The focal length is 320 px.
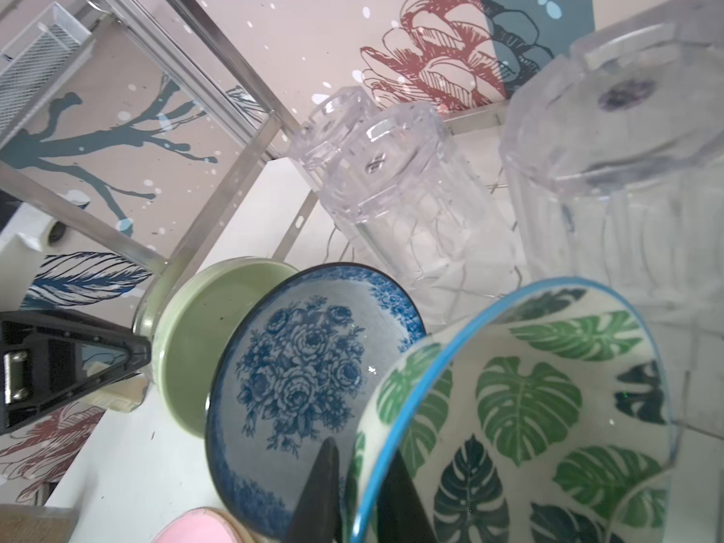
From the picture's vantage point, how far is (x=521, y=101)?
113 mm

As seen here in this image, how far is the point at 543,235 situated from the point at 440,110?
375mm

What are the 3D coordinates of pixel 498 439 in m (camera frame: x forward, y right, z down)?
(0.131, 0.055, 0.064)

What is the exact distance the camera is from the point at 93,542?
0.388 metres

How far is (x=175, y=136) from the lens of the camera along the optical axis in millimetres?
643

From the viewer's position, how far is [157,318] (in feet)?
0.761

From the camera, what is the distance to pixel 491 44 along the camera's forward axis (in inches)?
13.26

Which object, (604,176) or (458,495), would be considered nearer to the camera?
(604,176)

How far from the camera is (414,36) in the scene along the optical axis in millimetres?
371

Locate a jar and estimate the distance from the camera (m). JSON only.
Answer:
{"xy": [13, 528], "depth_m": 0.389}

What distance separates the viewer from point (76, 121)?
54.4cm

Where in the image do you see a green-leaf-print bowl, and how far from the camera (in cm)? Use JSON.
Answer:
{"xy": [526, 404], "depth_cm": 13.1}

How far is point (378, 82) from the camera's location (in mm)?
450

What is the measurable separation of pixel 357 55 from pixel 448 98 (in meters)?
0.136

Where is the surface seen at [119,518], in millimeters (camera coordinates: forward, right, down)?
(380, -289, 275)

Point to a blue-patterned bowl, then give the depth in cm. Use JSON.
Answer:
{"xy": [299, 375], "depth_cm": 19.0}

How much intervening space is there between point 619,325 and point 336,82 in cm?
49.7

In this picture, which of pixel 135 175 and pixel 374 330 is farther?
pixel 135 175

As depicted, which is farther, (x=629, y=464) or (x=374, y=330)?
(x=374, y=330)

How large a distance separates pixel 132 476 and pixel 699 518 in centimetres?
53.2
